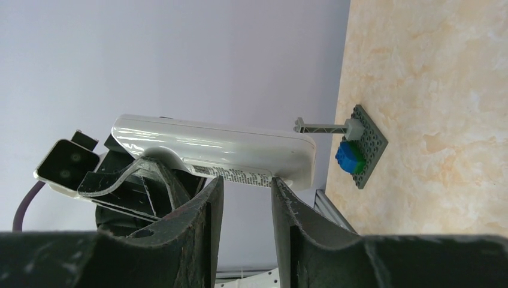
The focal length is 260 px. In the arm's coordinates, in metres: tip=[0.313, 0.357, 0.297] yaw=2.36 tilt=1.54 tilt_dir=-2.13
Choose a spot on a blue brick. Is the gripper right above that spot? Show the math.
Blue brick: pixel (349, 157)
Where the gripper would land: (247, 181)
Gap right in the image ≈ -0.300 m, after correcting for the viewing angle (in raw pixels, the point is right of the landing spot)
Gap up in the image ≈ 0.167 m
Image right, in the arm's axes = (cos(yaw), sin(yaw)) = (cos(2.36), sin(2.36)) = (-0.710, 0.704)
Image up, in the arm's axes = (-sin(yaw), cos(yaw)) = (-0.704, -0.710)
Move = gap right * image right + gap up * image up = -0.300 * (-0.710, 0.704) + 0.167 * (-0.704, -0.710) = (0.095, -0.330) m
Target = tip + move = (0.313, 0.357) + (0.095, -0.330) = (0.408, 0.027) m
Length of the move = sqrt(0.095^2 + (-0.330)^2) = 0.343 m
Lined up (within 0.02 m)? 0.343 >= 0.02, so no
